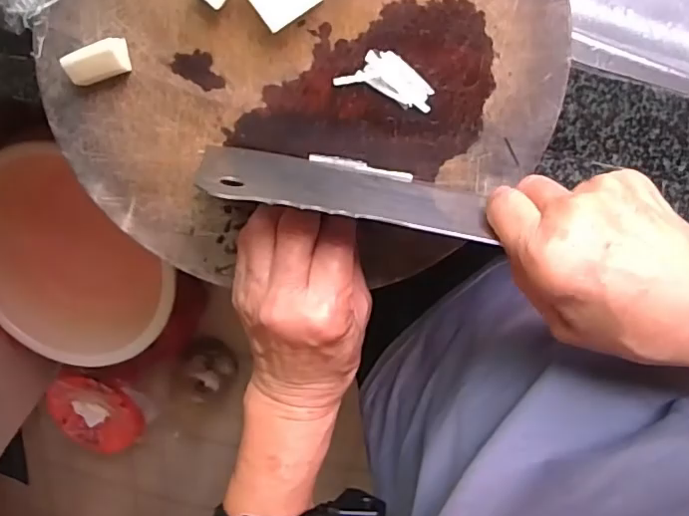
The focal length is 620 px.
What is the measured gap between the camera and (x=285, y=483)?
342 millimetres

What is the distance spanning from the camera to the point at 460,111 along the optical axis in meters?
0.33

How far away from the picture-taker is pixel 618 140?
37.7cm

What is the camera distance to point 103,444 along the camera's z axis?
1.39 metres

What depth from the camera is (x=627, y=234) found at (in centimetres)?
23.5

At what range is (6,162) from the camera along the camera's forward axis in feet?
2.68

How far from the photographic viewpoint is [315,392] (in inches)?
13.58

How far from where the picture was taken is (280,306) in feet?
1.00

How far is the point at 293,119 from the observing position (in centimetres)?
33.6

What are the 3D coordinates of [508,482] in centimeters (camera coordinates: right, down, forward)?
(7.8, 11.0, 27.5)

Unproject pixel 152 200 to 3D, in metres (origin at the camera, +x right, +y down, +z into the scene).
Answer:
(-0.116, -0.033, 0.358)

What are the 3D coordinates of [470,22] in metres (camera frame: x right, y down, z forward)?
(0.069, -0.126, 0.309)
